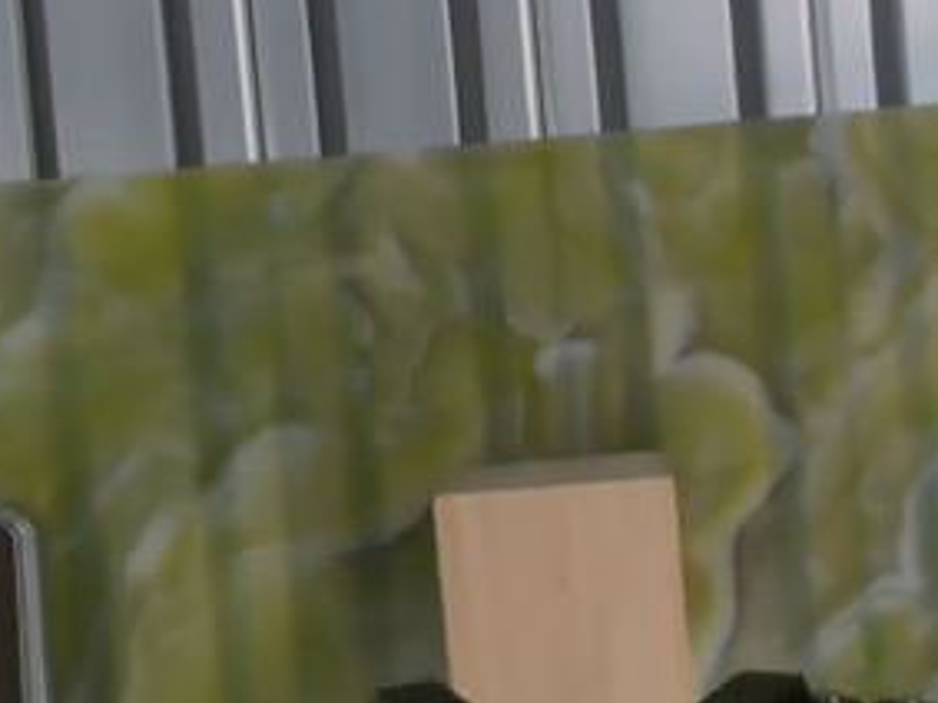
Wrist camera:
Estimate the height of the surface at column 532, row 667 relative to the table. 5.6 cm
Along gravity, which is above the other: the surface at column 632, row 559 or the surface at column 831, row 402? the surface at column 632, row 559
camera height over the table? 42.3 cm
